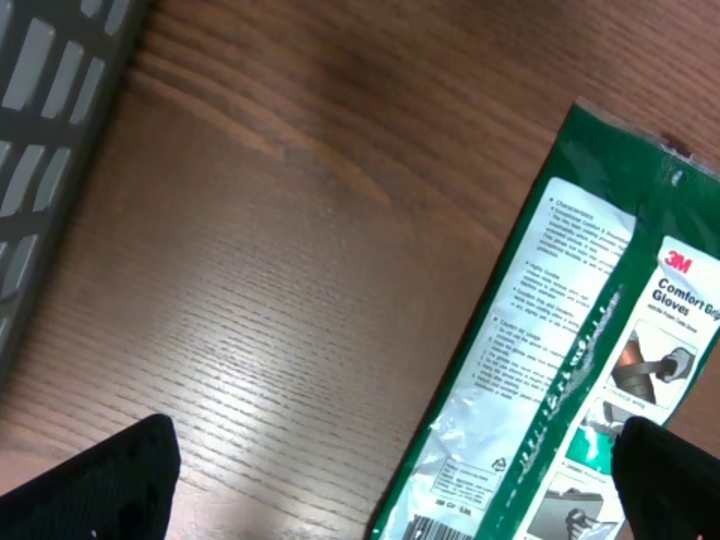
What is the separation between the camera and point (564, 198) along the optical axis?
0.24 m

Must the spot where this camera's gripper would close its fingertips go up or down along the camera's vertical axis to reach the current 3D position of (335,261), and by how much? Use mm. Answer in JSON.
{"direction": "up", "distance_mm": 38}

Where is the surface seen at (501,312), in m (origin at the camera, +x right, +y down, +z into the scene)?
(0.075, 0.022, 0.251)

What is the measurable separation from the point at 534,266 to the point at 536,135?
2.70 inches

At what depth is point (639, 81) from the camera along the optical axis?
0.814 feet

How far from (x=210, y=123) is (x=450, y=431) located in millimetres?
200

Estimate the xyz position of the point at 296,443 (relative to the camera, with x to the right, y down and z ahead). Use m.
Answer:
(-0.034, 0.094, 0.267)

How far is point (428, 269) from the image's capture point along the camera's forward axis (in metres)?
0.26

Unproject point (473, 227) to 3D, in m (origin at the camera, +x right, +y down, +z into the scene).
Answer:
(0.060, -0.023, 0.255)

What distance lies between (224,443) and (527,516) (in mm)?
171

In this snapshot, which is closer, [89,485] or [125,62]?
[89,485]

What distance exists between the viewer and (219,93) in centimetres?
24.2

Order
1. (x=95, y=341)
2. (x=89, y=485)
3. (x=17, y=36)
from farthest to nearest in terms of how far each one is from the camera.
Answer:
(x=95, y=341)
(x=17, y=36)
(x=89, y=485)

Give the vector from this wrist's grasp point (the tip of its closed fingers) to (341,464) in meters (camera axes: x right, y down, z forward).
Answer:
(-0.016, 0.073, 0.175)

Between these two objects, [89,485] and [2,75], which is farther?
[2,75]

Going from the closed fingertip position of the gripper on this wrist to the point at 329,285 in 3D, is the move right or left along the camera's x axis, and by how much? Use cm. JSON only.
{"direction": "left", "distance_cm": 2.1}

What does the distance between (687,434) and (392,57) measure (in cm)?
27.4

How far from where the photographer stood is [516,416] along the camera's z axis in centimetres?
25.6

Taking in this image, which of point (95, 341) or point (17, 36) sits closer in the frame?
point (17, 36)

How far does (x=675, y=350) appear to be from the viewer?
252 millimetres

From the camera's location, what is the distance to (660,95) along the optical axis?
24.9 cm

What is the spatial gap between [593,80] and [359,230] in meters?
0.15

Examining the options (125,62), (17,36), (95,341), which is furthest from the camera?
(95,341)

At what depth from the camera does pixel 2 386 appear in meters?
0.26

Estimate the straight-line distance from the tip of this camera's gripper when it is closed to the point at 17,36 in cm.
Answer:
14.5

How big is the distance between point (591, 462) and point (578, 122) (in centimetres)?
18.4

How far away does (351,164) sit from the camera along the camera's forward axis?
0.814 ft
